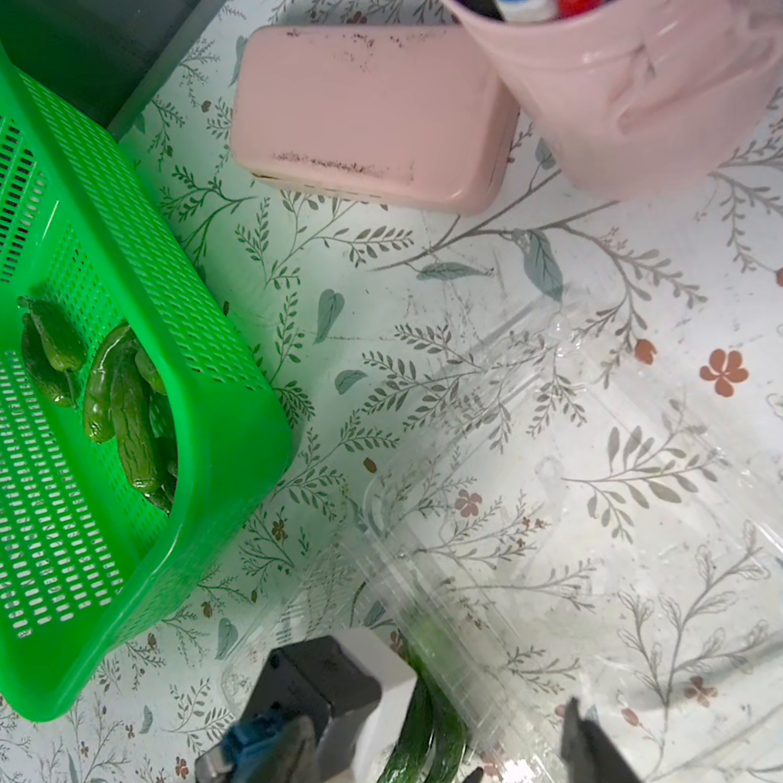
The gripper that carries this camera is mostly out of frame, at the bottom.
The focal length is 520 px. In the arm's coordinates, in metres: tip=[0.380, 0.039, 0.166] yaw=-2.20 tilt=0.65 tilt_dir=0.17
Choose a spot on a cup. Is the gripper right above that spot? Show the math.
Cup: at (636, 95)
Where the gripper would land: (621, 567)
Gap right in the image ≈ 0.019 m
Gap up in the image ≈ 0.144 m
Image right, in the arm's axes = (cos(yaw), sin(yaw)) = (cos(-2.20), sin(-2.20)) = (-0.589, -0.808)
Image up, in the arm's axes = (-sin(yaw), cos(yaw)) = (0.808, -0.589)
Move = gap right * image right + gap up * image up = 0.019 * (-0.589, -0.808) + 0.144 * (0.808, -0.589) = (0.105, -0.100) m
New position = tip + move = (0.380, 0.039) + (0.105, -0.100) = (0.485, -0.061) m
Length of the move = sqrt(0.105^2 + (-0.100)^2) = 0.145 m
Lined up (within 0.02 m)? 0.145 >= 0.02, so no
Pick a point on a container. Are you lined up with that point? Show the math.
Container: at (651, 521)
Where the gripper would land: (621, 567)
Gap right in the image ≈ 0.013 m
Gap up in the image ≈ 0.019 m
Image right, in the arm's axes = (cos(yaw), sin(yaw)) = (cos(-2.20), sin(-2.20)) = (-0.589, -0.808)
Image up, in the arm's axes = (-sin(yaw), cos(yaw)) = (0.808, -0.589)
Move = gap right * image right + gap up * image up = 0.013 * (-0.589, -0.808) + 0.019 * (0.808, -0.589) = (0.008, -0.022) m
New position = tip + move = (0.380, 0.039) + (0.008, -0.022) = (0.388, 0.017) m
Length of the move = sqrt(0.008^2 + (-0.022)^2) = 0.023 m
Lined up (within 0.02 m)? 0.023 >= 0.02, so no
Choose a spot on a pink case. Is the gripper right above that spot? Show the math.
Pink case: at (370, 112)
Where the gripper would land: (621, 567)
Gap right in the image ≈ -0.110 m
Gap up in the image ≈ 0.198 m
Image right, in the arm's axes = (cos(yaw), sin(yaw)) = (cos(-2.20), sin(-2.20)) = (-0.589, -0.808)
Image up, in the arm's axes = (-sin(yaw), cos(yaw)) = (0.808, -0.589)
Move = gap right * image right + gap up * image up = -0.110 * (-0.589, -0.808) + 0.198 * (0.808, -0.589) = (0.225, -0.028) m
New position = tip + move = (0.380, 0.039) + (0.225, -0.028) = (0.605, 0.011) m
Length of the move = sqrt(0.225^2 + (-0.028)^2) = 0.227 m
Lined up (within 0.02 m)? 0.227 >= 0.02, so no
